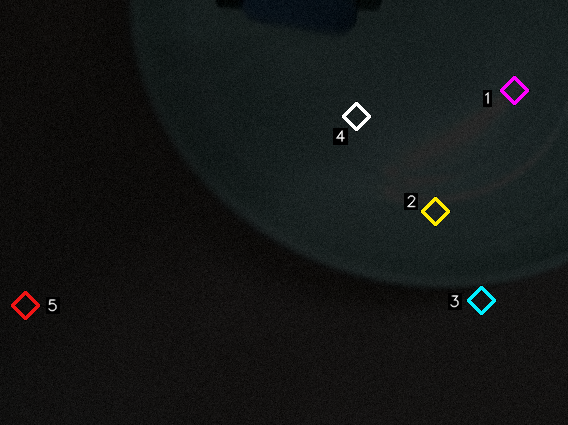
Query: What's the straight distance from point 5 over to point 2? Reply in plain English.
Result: Roughly 0.144 metres in a straight line.
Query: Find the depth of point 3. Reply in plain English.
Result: Approximately 0.201 metres.
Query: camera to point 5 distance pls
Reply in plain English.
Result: The depth is 0.189 metres.
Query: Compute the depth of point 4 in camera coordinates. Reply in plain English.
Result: Somewhere near 0.205 metres.
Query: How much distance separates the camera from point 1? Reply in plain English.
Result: Roughly 0.212 metres.
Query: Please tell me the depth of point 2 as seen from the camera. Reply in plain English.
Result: The camera is 0.199 metres from point 2.
